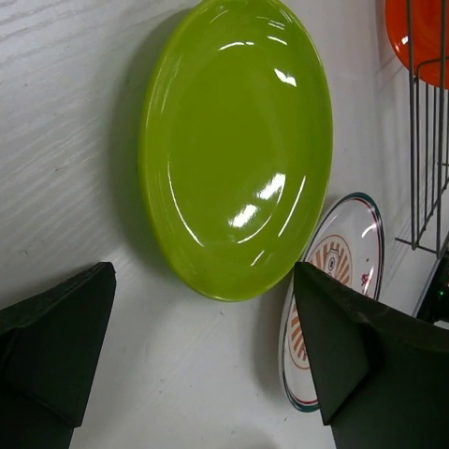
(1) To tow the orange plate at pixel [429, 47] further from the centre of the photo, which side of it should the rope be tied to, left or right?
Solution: right
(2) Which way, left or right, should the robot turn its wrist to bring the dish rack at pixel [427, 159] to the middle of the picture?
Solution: right
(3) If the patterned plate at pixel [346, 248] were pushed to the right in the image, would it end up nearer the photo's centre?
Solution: no
